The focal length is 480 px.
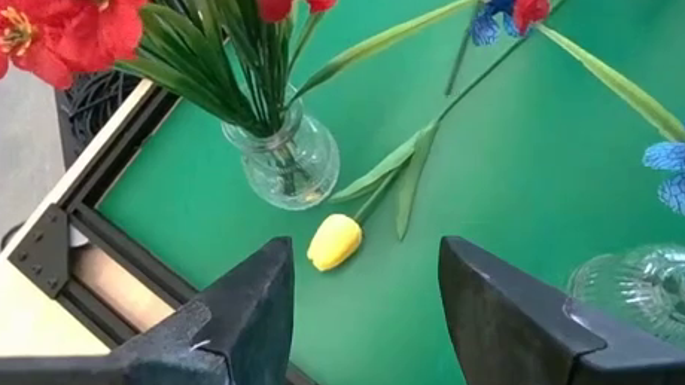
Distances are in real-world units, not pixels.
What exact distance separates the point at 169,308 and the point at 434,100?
280 mm

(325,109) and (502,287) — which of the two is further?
(325,109)

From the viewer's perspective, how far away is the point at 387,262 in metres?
0.38

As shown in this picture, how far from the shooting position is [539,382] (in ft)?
0.22

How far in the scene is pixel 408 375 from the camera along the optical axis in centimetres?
36.0

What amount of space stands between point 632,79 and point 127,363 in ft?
1.52

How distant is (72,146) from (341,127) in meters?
0.50

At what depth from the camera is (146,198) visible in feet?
1.38

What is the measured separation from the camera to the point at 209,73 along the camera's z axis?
22.3 cm

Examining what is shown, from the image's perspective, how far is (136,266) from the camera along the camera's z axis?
391 millimetres

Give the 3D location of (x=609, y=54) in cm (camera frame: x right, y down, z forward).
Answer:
(22.7, -11.8, 41.4)

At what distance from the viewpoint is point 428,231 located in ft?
1.27

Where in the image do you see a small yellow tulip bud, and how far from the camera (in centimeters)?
(332,243), 36.3 centimeters

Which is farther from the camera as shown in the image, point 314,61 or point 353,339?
point 314,61

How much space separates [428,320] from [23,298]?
33.4 cm

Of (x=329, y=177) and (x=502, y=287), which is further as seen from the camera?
(x=329, y=177)

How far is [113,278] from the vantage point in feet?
1.30

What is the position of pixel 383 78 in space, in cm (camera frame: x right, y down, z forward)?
(3.6, -10.2, 42.9)
